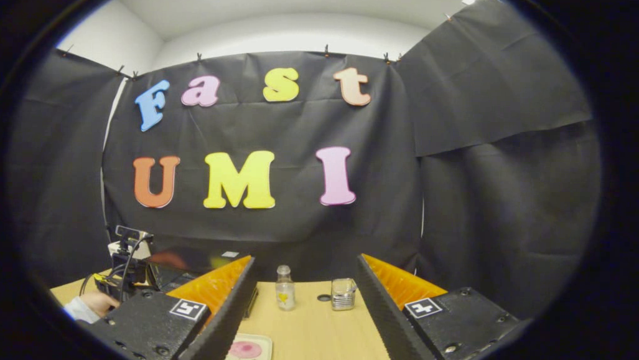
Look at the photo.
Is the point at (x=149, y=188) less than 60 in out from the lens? yes
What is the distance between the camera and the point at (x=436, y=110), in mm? 795
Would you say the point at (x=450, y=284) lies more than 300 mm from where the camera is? yes
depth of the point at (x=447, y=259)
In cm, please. 66.4
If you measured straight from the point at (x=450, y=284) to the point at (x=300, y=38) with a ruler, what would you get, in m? 2.039
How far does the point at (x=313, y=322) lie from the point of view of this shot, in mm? 460
